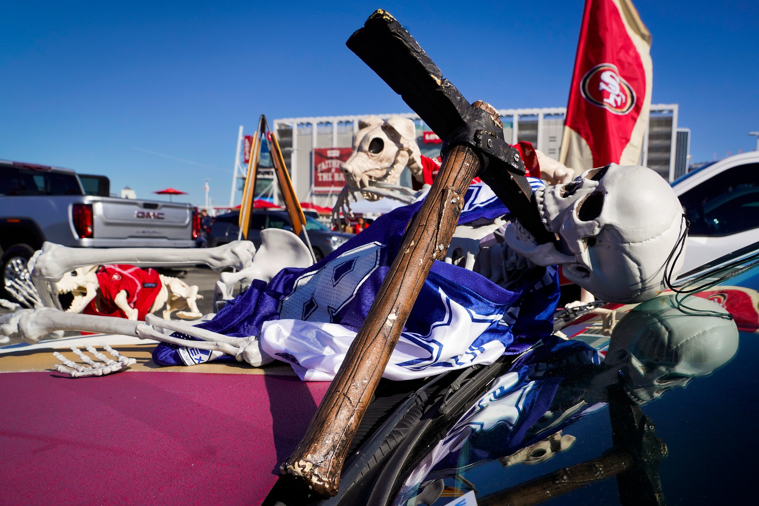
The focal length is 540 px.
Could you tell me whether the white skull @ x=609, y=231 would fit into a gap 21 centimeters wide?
Yep
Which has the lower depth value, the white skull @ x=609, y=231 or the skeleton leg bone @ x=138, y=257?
The white skull
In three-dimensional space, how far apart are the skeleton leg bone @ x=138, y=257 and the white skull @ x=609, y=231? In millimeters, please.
About 831 millimeters
